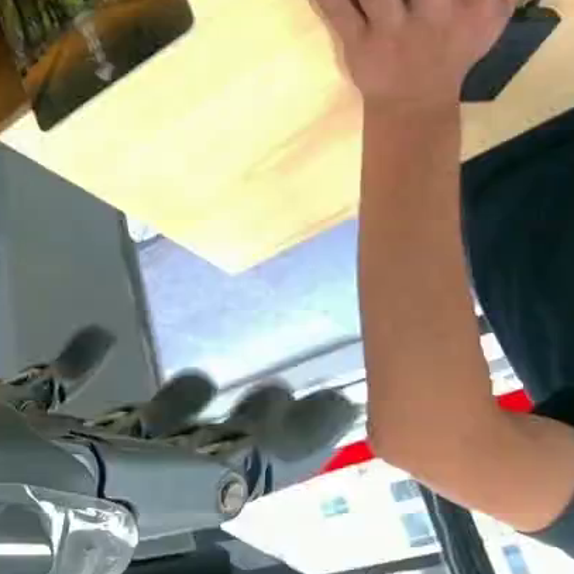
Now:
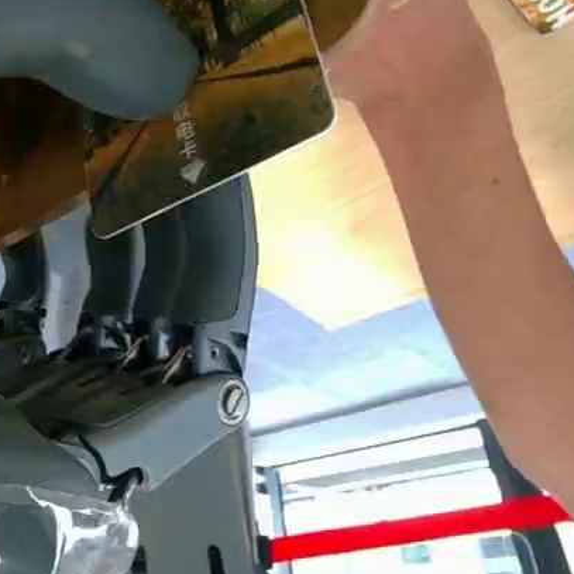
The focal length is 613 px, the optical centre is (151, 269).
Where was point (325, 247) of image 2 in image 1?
[220, 196]
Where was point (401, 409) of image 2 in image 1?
[310, 368]
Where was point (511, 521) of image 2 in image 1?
hidden
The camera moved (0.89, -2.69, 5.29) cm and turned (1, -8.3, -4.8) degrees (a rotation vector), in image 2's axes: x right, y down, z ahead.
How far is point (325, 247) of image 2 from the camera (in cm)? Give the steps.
Match in image 1: (220, 196)
Lens distortion: small
With the camera's turn undone = (220, 196) rotated by (-1, 8.3, 4.8) degrees = (317, 215)
Disparity in y = 215 − 247 = -32 px
Pixels from centre = 215 − 269 = -54 px
Depth = (focal length × move down − pixels from centre × move ahead) ÷ disparity = (613 × (-2.69) − (-54) × 5.29) ÷ (-32) = (-1648.97 − (-285.66)) ÷ (-32) = -1363.31 ÷ (-32) = 42.6 cm
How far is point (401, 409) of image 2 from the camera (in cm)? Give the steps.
Match in image 1: (310, 368)
Lens distortion: small
With the camera's turn undone = (310, 368) rotated by (-1, 8.3, 4.8) degrees = (400, 402)
Disparity in y = 402 − 409 = -7 px, too small to triangulate
Depth by eye ≈ 292.4 cm
